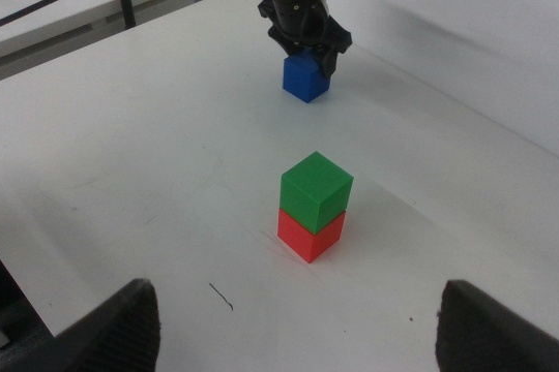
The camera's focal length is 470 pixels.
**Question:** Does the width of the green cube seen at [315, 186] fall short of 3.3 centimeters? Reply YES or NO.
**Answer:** NO

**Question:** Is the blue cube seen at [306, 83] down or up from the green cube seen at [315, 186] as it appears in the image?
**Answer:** up

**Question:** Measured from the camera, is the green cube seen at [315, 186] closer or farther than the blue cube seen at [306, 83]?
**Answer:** closer

